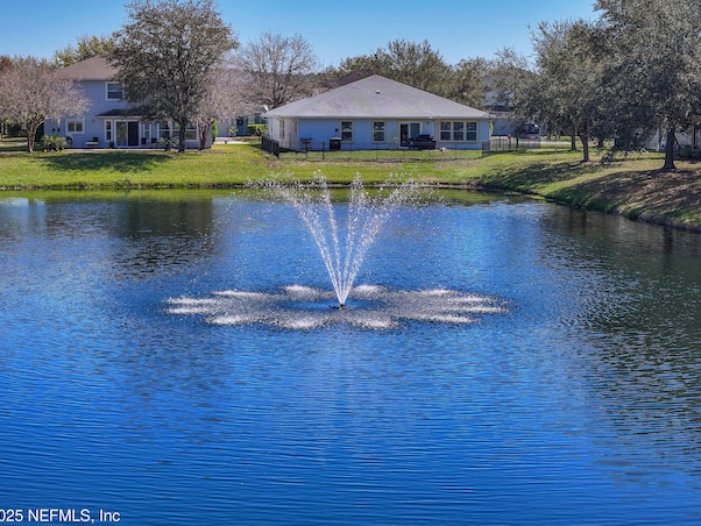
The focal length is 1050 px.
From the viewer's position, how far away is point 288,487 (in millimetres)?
15720

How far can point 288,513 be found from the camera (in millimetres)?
14760

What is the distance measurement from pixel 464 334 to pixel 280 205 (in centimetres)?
3367

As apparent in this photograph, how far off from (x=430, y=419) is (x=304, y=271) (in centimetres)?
1634

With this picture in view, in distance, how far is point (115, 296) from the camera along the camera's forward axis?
101 feet

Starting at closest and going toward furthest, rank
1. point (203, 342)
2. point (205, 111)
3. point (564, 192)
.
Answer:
point (203, 342) < point (564, 192) < point (205, 111)

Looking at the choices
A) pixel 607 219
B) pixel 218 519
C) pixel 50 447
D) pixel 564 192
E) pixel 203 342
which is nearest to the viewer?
pixel 218 519

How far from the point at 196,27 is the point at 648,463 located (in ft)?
211

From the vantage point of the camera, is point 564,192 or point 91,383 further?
point 564,192

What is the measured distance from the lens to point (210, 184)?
69.6m

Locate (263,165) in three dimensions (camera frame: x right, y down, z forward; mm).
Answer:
(-6027, -6755, 73104)

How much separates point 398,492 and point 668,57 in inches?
1581

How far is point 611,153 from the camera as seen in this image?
190 ft

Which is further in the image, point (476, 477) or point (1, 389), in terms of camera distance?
point (1, 389)

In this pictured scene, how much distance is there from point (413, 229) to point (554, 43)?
98.1 ft

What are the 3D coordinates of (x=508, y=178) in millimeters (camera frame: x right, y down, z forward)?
(10456, -5595, 69767)

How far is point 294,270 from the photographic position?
3512cm

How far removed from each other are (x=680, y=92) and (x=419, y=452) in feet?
122

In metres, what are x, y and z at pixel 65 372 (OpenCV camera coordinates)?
(-5.98, 2.31, 22.08)

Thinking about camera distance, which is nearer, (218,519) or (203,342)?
(218,519)

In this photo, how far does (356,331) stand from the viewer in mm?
25940

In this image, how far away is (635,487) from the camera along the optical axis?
625 inches

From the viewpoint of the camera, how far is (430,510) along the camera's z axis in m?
14.9
